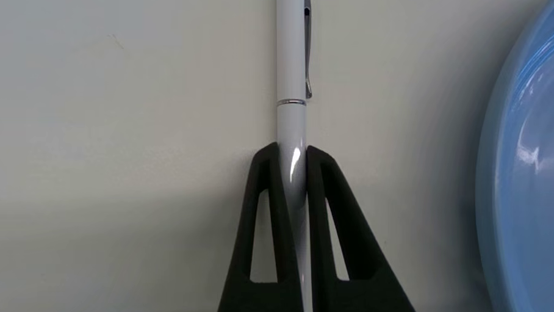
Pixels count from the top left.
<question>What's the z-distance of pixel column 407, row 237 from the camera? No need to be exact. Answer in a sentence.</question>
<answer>Seen from the camera, pixel column 407, row 237 lies at a depth of 14 cm.</answer>
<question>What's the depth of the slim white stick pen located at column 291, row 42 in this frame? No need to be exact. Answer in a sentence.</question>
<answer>The distance from the camera to the slim white stick pen located at column 291, row 42 comes out to 13 cm.</answer>
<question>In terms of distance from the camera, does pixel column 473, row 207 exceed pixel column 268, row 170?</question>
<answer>yes</answer>
